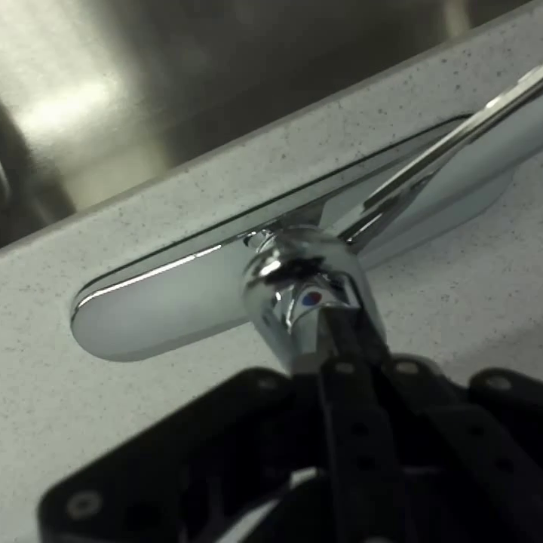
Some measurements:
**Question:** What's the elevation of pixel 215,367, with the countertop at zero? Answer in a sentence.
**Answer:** Pixel 215,367 is 0.0 cm above the countertop.

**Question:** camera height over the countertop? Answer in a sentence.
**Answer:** The camera is 25.4 cm above the countertop.

